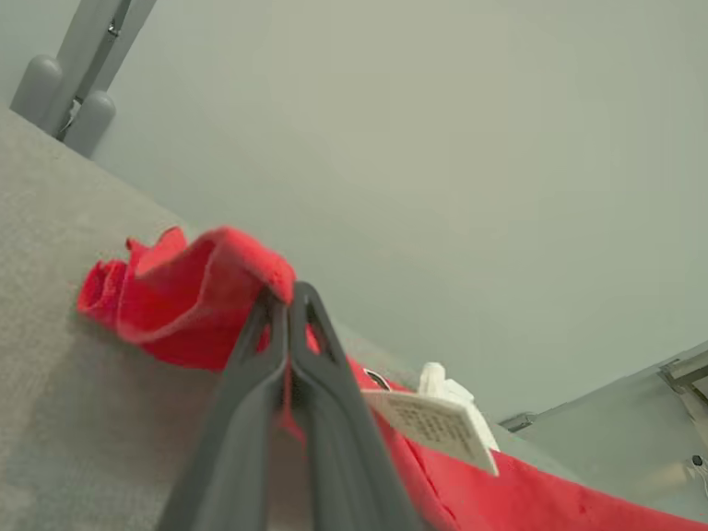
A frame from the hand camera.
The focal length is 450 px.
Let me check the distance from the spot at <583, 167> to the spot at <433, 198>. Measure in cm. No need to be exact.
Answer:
16 cm.
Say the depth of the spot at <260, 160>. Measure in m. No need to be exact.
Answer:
0.50 m.
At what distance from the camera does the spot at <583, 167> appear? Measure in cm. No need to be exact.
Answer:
55 cm.
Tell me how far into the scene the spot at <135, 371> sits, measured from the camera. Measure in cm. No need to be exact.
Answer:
21 cm.
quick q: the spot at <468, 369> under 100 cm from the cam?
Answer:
Yes.
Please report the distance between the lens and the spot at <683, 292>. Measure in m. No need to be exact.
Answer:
0.68 m.
